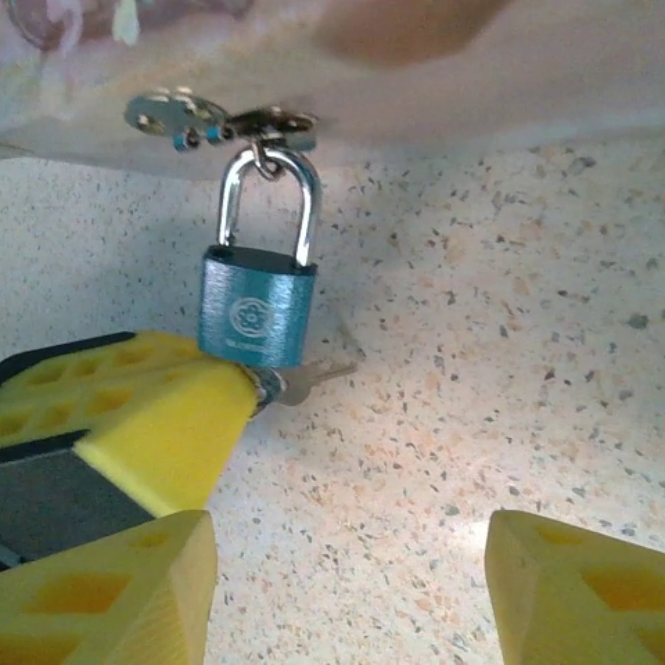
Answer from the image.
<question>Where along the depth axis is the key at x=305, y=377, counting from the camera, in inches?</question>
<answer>7.3</answer>
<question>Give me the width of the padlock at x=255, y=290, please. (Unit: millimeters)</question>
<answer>23</answer>
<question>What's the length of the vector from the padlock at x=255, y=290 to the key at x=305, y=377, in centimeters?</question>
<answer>7.2</answer>
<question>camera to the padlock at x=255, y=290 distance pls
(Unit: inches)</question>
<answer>4.6</answer>
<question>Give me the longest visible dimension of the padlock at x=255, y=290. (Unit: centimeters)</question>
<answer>4.7</answer>
